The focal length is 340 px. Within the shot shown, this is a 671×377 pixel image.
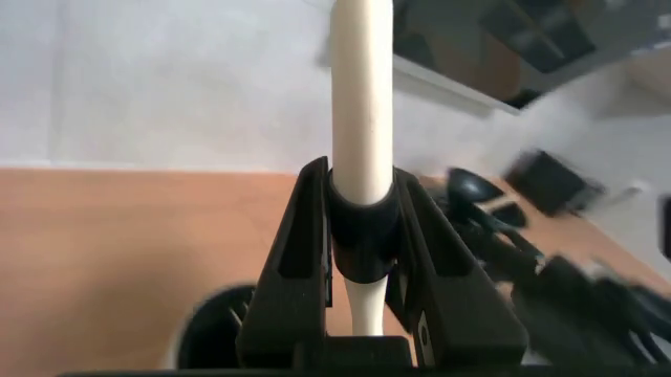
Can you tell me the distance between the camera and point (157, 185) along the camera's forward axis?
0.639 m

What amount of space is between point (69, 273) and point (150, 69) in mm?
355

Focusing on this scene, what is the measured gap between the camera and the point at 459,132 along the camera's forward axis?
1.098 meters

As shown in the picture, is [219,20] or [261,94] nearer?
[219,20]

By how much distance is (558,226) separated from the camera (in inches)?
54.87

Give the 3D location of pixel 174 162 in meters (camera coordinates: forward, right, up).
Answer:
(0.732, -0.350, 0.069)

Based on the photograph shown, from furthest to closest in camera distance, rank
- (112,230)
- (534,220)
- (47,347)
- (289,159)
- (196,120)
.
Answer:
1. (534,220)
2. (289,159)
3. (196,120)
4. (112,230)
5. (47,347)

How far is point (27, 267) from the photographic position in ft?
1.390

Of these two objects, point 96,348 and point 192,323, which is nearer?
point 192,323

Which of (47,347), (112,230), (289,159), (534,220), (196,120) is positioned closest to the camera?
(47,347)

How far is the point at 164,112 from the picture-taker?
0.655 m

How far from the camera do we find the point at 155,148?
2.245ft

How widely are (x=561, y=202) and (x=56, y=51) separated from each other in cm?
170.8

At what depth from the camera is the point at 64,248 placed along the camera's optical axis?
464 millimetres

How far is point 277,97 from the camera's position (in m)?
0.766

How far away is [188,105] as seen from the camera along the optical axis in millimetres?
669

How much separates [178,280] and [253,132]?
1.296ft

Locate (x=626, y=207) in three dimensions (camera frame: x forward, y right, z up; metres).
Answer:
(1.539, 1.342, -0.060)

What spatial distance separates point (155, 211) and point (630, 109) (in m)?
1.939

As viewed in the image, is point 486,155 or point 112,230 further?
point 486,155

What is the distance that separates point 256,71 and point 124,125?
0.273 meters

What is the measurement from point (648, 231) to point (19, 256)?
6.757 feet

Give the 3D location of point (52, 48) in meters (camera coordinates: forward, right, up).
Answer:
(0.489, -0.417, 0.216)
